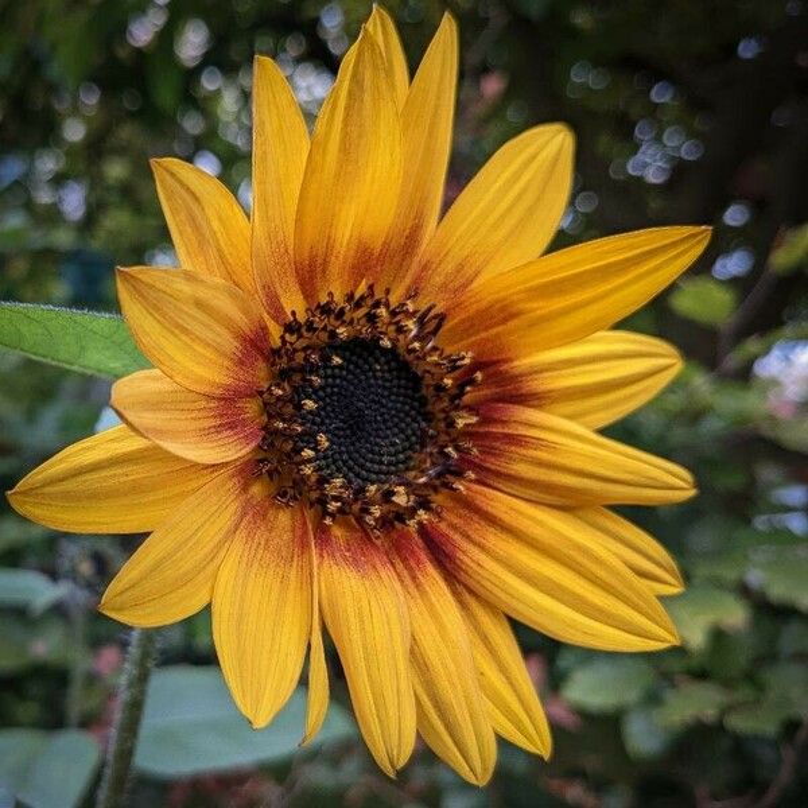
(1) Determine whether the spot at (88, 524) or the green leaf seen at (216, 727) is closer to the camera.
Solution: spot at (88, 524)
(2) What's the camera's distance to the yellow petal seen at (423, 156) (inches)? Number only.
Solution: 10.6
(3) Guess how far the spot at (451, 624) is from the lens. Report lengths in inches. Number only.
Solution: 10.7
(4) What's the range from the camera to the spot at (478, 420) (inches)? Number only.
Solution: 11.8
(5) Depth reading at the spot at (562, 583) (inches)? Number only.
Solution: 11.0
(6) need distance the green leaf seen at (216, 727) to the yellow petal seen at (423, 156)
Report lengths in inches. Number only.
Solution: 5.6
